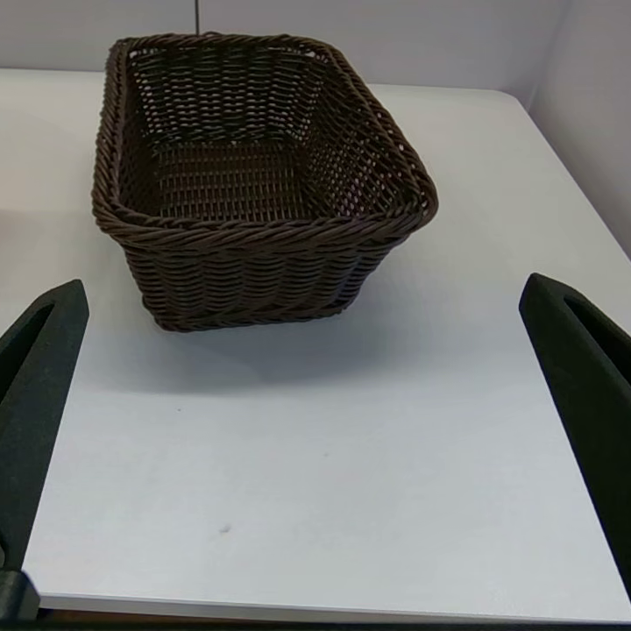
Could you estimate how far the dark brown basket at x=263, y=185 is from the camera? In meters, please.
0.502
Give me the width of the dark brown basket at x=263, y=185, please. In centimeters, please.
19.9
